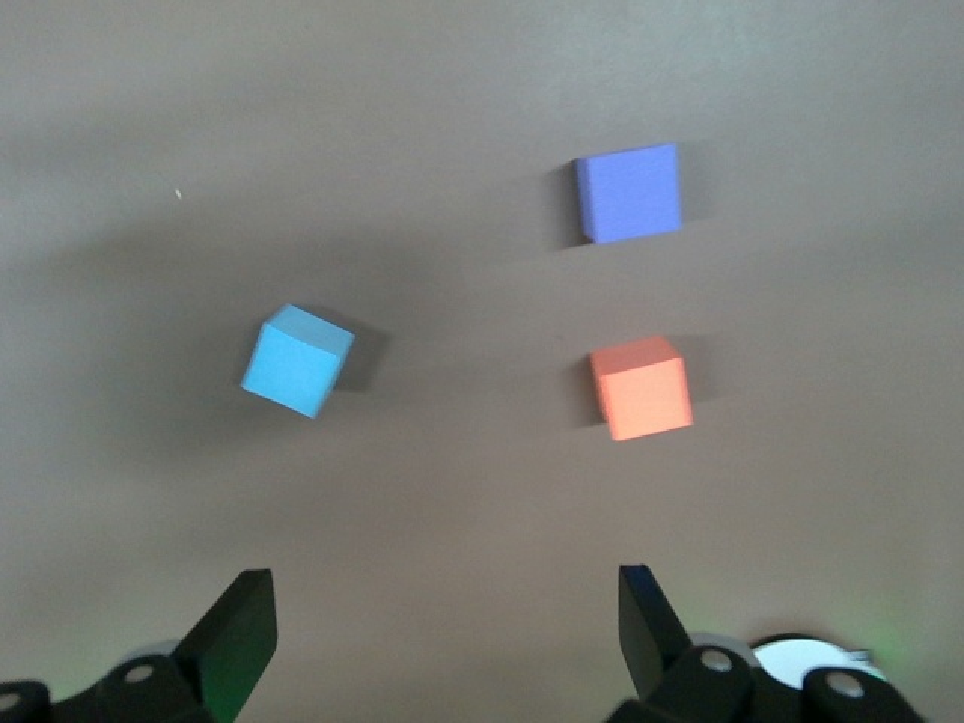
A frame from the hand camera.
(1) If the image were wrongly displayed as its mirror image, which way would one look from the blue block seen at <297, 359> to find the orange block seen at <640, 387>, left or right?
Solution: left
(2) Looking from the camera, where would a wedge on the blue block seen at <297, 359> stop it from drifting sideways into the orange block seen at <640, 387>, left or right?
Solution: right
